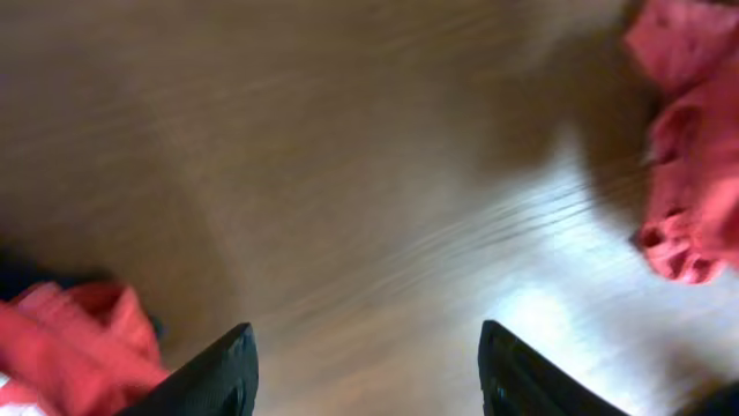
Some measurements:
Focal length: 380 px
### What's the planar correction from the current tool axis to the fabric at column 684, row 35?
Move the gripper 26.7 cm to the right and 6.6 cm up.

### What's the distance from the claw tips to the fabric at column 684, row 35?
Looks like 39.3 cm.

